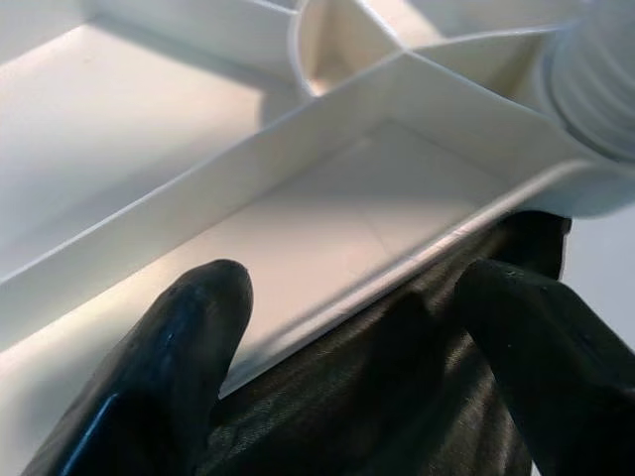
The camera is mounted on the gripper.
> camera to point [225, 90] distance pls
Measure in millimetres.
163 millimeters
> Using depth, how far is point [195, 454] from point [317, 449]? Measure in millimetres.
40 millimeters
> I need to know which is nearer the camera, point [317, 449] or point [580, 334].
point [580, 334]
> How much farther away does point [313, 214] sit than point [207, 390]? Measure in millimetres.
57 millimeters
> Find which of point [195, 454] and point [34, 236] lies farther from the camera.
point [34, 236]
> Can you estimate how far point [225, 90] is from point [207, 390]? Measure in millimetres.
130 millimeters
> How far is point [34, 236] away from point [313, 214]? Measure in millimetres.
99 millimeters
